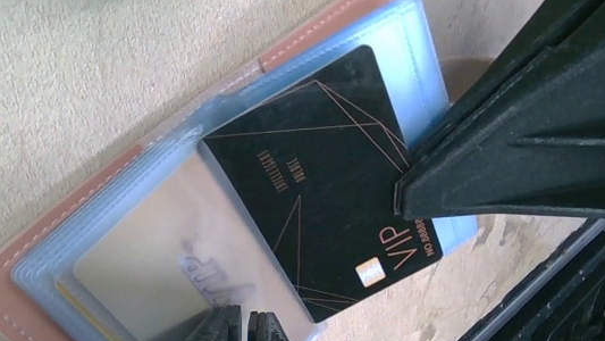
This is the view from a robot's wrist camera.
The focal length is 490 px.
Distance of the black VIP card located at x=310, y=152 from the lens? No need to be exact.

6 inches.

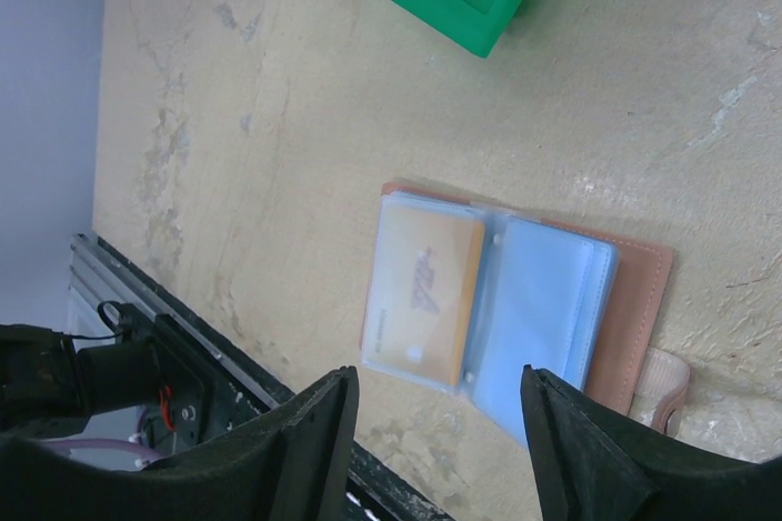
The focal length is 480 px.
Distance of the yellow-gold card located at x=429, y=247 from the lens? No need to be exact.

10 inches.

